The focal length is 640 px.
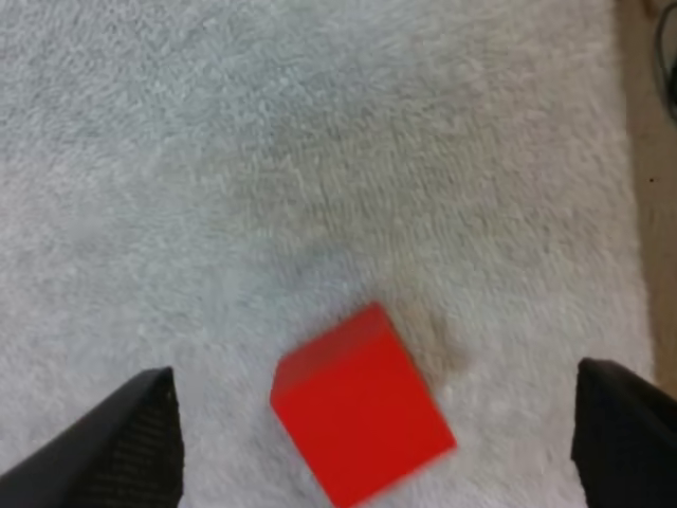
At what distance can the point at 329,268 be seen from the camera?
210mm

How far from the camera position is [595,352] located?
0.713 feet

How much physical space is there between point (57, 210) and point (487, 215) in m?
0.136

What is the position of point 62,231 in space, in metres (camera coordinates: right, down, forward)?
(-0.089, -0.010, 0.205)

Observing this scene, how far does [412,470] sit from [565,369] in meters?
0.070

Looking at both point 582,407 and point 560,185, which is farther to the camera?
point 560,185

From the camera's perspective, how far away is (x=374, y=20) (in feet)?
0.650

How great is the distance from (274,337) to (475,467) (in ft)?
0.273

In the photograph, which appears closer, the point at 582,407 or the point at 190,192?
the point at 582,407

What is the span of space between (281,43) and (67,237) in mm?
91

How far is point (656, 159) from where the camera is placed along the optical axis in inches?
8.19

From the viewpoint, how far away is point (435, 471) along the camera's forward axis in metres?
0.224

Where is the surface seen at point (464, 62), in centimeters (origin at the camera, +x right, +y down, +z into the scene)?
(3.7, -6.2, 20.1)

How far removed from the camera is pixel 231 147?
20.3cm

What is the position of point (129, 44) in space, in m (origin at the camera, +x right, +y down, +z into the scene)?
(-0.066, -0.066, 0.197)

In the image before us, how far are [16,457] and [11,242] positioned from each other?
0.241 ft

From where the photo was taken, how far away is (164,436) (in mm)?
98

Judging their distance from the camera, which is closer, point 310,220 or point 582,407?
point 582,407

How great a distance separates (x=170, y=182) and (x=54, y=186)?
0.036 m

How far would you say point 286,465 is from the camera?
0.222 metres

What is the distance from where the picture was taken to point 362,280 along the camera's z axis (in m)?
0.211
